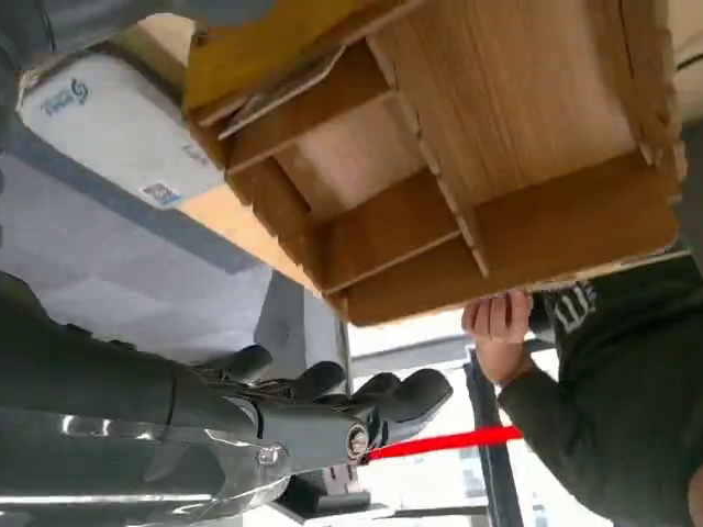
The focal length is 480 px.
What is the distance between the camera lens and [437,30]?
0.23 m

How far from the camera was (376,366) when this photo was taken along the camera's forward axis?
11.215 feet

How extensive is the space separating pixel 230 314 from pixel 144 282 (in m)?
0.55

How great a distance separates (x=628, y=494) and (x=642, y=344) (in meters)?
0.21

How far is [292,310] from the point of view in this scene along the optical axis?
1.44 metres

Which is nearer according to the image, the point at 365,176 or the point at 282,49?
the point at 282,49

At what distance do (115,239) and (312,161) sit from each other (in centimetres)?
174.6

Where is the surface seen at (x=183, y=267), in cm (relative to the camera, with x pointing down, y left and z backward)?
(1.7, 73.4, -203.6)

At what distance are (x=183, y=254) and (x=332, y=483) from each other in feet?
3.72

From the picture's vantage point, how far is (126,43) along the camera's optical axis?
10.43 inches

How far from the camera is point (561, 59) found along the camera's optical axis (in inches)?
9.39

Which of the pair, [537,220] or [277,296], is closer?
[537,220]

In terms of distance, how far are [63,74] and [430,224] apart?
21.7cm

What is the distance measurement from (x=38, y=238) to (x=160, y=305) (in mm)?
757

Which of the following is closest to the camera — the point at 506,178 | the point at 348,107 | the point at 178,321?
the point at 348,107

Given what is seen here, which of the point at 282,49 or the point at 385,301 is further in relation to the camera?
the point at 385,301

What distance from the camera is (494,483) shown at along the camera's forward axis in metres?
2.92

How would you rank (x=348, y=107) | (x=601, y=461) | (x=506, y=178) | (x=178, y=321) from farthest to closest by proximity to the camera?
1. (x=178, y=321)
2. (x=601, y=461)
3. (x=506, y=178)
4. (x=348, y=107)

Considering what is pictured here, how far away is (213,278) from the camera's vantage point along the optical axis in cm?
214.2

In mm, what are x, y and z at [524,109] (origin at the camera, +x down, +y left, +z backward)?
(-82, -91, -257)

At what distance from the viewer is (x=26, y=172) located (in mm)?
1412

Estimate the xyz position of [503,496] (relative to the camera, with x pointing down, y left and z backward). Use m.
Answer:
(1.405, -0.910, -2.890)

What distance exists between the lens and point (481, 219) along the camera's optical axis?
0.30 meters
